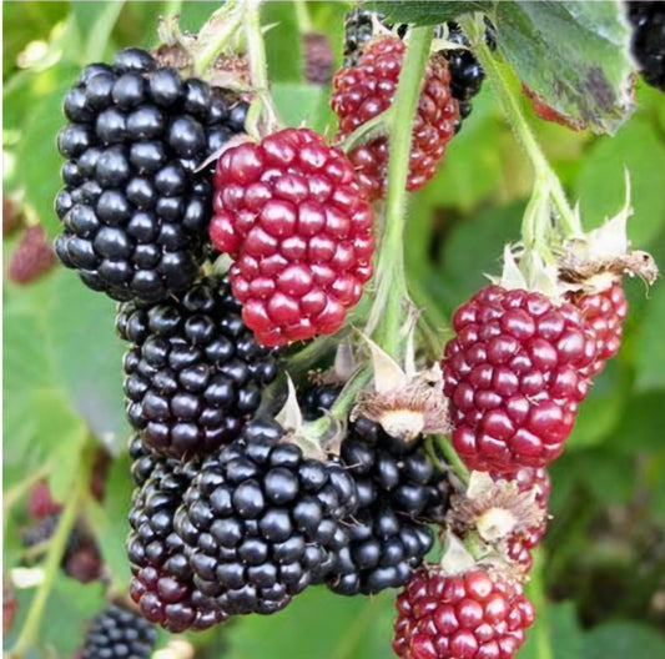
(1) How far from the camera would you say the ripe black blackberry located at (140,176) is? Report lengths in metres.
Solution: About 0.191 metres.
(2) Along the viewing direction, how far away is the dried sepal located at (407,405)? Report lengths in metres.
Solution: About 0.194 metres.
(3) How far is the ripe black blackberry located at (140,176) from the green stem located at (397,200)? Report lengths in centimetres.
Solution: About 3.4 centimetres.
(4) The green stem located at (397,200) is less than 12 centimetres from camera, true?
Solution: No.
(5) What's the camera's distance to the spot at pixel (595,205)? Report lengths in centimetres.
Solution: About 30.6 centimetres.
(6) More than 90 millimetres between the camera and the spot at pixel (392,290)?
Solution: Yes.
